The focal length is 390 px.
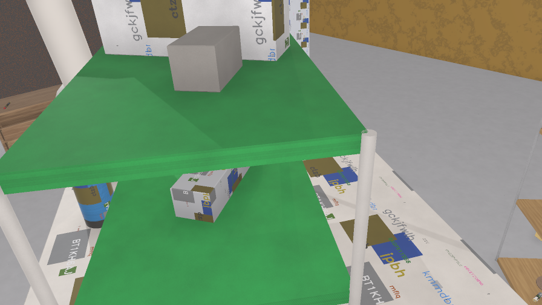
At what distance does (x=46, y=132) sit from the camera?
273 millimetres

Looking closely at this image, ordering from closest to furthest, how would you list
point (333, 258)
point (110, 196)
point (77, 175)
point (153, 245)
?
point (77, 175) → point (333, 258) → point (153, 245) → point (110, 196)

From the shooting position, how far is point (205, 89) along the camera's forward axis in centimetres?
32.4

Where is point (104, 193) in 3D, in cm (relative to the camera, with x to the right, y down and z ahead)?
(-26.9, 6.6, 63.5)

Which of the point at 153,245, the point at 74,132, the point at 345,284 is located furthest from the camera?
the point at 153,245

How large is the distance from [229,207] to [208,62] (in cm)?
17.4

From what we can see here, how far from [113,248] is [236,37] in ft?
0.765

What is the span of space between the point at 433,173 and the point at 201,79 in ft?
7.215

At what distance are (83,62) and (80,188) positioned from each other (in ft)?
0.744

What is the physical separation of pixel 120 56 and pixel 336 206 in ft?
1.373

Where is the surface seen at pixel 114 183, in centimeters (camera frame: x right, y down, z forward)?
(-30.8, 6.1, 76.9)

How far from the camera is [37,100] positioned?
241.0 cm

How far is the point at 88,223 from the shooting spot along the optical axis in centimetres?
65.3

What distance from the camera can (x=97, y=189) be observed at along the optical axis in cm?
62.3

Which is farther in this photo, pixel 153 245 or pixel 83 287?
pixel 153 245

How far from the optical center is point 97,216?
643 millimetres

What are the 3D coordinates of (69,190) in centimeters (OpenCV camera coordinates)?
(-38.8, 7.4, 75.5)

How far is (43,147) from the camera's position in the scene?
25.3 cm

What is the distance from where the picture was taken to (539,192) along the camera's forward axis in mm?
2072

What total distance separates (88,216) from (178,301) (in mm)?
391

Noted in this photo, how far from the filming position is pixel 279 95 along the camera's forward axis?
1.024 feet

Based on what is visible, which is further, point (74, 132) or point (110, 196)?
point (110, 196)

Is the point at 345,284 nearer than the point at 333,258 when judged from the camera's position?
Yes
